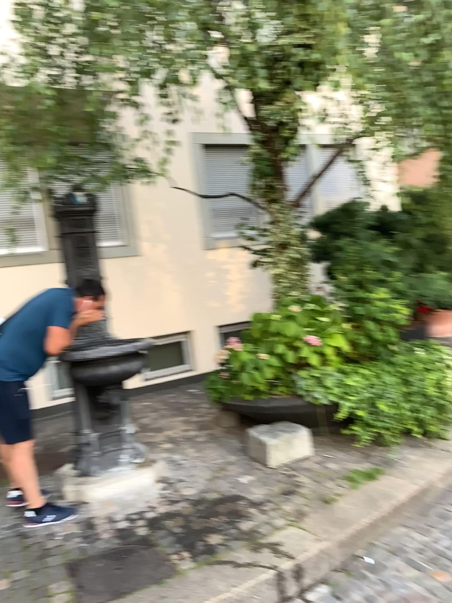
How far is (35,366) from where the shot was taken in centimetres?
323

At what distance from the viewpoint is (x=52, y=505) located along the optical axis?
3486 mm

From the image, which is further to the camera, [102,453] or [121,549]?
[102,453]

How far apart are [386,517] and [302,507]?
1.59 feet

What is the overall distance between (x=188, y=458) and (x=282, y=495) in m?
1.00

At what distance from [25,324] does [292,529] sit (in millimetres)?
1945

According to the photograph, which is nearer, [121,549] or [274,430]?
[121,549]

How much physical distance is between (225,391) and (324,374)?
3.00 ft

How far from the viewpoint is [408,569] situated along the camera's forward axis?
2669 mm

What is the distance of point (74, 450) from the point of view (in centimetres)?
398

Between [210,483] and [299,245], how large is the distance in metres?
2.24

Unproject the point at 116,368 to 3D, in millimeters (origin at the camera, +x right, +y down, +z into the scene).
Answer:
(-692, 428, 3351)

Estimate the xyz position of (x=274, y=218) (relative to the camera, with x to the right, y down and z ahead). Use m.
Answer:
(0.45, -0.76, 4.86)

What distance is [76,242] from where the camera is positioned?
3771mm

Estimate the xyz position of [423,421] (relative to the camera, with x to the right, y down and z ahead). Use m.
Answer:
(1.48, 0.90, 3.96)

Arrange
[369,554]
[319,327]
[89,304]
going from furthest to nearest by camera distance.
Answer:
[319,327]
[89,304]
[369,554]

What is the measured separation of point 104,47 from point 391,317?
8.93 ft

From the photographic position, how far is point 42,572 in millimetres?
2748

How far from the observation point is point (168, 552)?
111 inches

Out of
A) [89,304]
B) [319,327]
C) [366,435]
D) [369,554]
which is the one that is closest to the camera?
[369,554]

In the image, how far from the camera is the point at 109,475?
3.72 meters

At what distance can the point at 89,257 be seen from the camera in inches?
150

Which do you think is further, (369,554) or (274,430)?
(274,430)
